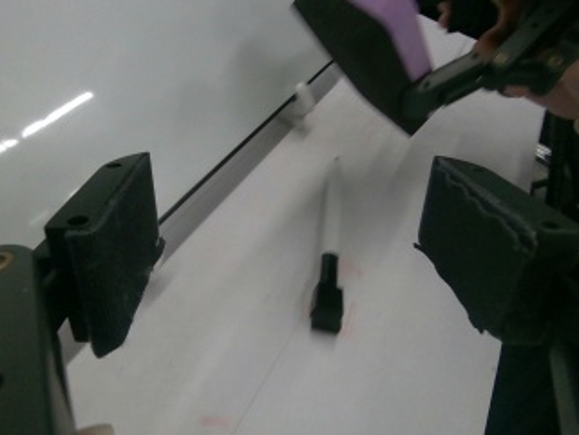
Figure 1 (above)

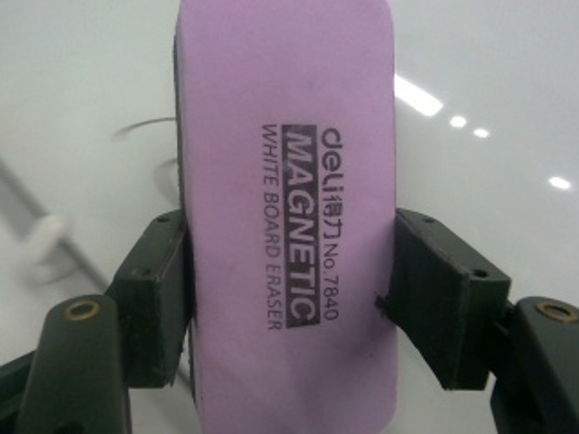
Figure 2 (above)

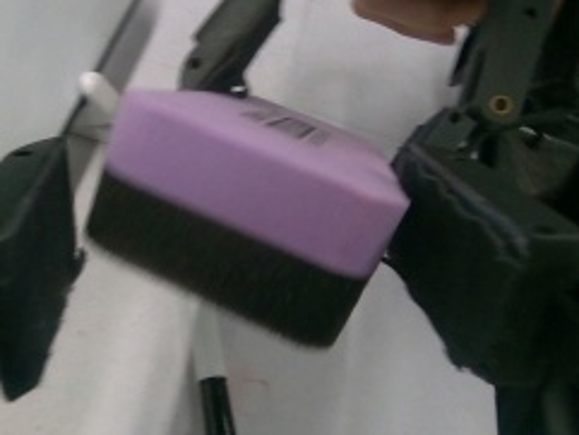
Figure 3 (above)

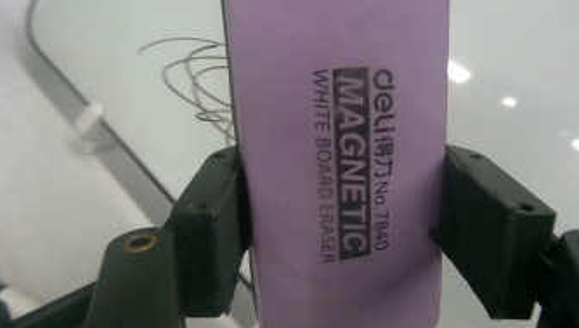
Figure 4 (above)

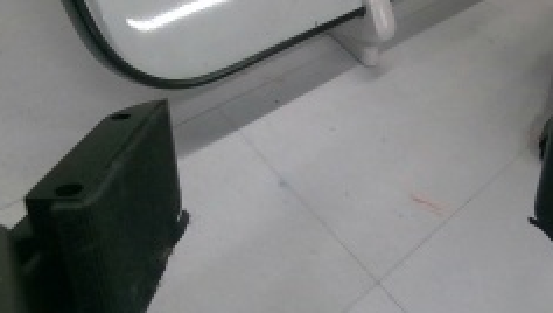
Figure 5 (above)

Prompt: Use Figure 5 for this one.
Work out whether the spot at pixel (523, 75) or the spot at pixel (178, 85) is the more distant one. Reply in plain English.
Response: Of the spot at pixel (523, 75) and the spot at pixel (178, 85), the one farther from the camera is the spot at pixel (523, 75).

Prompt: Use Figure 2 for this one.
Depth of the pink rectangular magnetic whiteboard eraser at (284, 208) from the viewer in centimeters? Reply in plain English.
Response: From the lens, the pink rectangular magnetic whiteboard eraser at (284, 208) is about 8.6 cm away.

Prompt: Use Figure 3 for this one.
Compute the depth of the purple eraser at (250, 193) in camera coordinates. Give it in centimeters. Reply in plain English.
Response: The purple eraser at (250, 193) sits 9.6 cm from the camera.

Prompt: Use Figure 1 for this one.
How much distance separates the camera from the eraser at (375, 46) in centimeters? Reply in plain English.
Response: The depth at the eraser at (375, 46) is 17.9 cm.

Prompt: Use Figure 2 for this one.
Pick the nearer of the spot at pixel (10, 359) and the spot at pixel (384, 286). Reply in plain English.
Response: From the camera's viewpoint, the closer of the spot at pixel (10, 359) and the spot at pixel (384, 286) is the spot at pixel (384, 286).

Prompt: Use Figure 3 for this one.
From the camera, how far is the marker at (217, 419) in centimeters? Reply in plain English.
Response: The z-distance from the camera to the marker at (217, 419) is 17.2 cm.

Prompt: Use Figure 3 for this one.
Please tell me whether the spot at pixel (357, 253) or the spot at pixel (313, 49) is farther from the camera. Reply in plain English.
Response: For the spot at pixel (357, 253) versus the spot at pixel (313, 49), the deeper object is the spot at pixel (313, 49).

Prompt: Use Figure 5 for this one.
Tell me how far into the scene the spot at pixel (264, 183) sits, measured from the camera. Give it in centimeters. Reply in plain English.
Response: The distance from the camera to the spot at pixel (264, 183) comes out to 18.7 cm.

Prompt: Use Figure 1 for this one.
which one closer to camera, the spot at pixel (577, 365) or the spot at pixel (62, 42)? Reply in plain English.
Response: Of the spot at pixel (577, 365) and the spot at pixel (62, 42), the shallower in depth is the spot at pixel (577, 365).

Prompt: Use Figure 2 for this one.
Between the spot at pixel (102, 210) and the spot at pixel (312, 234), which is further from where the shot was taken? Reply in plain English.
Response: Of the spot at pixel (312, 234) and the spot at pixel (102, 210), the one sitting further away is the spot at pixel (102, 210).

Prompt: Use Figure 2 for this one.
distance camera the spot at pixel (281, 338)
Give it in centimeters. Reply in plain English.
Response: As far as I can tell, the spot at pixel (281, 338) is 8.8 cm from the camera.

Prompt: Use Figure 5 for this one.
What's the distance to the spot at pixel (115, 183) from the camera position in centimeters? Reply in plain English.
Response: The depth at the spot at pixel (115, 183) is 8.2 cm.

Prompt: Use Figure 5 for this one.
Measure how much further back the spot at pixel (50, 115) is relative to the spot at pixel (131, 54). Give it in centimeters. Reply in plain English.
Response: Compared with the spot at pixel (131, 54), the spot at pixel (50, 115) is farther from the lens by 2.9 cm.

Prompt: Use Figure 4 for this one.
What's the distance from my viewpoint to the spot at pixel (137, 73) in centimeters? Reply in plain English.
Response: The depth of the spot at pixel (137, 73) is 23.3 cm.

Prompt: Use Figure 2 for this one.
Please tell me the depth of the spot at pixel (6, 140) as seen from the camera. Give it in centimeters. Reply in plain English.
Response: The distance from the camera to the spot at pixel (6, 140) comes out to 16.8 cm.

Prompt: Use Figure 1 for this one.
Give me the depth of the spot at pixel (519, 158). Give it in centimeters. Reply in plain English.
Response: From where the picture was taken, the spot at pixel (519, 158) is about 37.0 cm away.

